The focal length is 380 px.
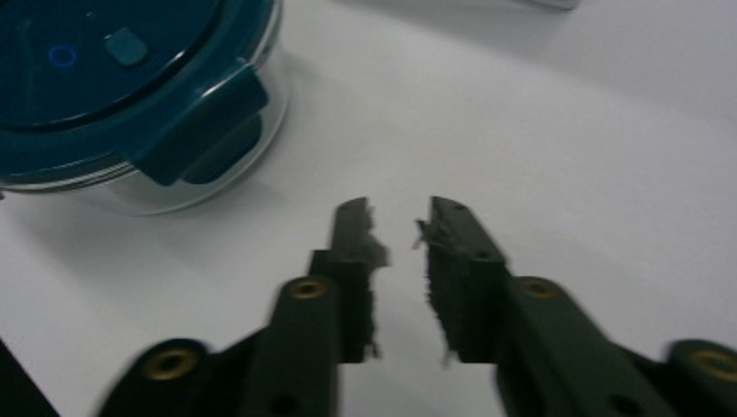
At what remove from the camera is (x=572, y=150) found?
0.172 meters

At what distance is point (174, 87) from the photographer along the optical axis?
5.41 inches

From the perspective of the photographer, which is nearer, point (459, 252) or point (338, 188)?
point (459, 252)

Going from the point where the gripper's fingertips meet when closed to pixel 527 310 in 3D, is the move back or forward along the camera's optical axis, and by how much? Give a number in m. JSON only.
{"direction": "back", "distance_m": 0.047}

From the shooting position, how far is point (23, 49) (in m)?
0.150

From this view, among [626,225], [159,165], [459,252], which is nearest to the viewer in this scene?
[459,252]

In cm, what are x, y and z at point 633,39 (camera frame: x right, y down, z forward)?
(13.6, -8.7, 19.2)

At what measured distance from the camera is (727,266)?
0.469ft

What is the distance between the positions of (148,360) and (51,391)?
15.3 cm

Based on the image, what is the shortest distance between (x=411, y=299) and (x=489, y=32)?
0.505 feet

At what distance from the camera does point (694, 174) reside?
0.159 m

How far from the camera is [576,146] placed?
6.80 inches

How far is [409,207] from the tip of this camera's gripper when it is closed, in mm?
62

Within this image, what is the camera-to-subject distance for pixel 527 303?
0.067 m

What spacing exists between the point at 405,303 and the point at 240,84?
0.348ft

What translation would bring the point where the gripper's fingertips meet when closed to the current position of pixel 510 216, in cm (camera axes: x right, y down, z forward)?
(5.3, -0.3, 5.2)

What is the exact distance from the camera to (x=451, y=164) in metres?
0.179

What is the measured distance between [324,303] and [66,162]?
119 millimetres

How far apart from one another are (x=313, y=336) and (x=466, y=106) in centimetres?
16.1

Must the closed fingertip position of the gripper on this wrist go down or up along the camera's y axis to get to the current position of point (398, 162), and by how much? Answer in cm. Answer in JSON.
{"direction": "up", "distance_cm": 2.9}

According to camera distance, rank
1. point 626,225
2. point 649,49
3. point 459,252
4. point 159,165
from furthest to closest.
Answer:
point 649,49
point 626,225
point 159,165
point 459,252

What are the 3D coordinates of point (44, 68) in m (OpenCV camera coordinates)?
(-0.125, -0.054, 0.145)

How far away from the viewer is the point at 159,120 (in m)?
0.132

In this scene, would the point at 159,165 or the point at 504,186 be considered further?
the point at 504,186

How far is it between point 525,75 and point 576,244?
0.300 feet

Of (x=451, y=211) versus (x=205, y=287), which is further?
(x=205, y=287)

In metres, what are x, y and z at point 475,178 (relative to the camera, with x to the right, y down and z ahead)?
(0.049, -0.014, 0.174)
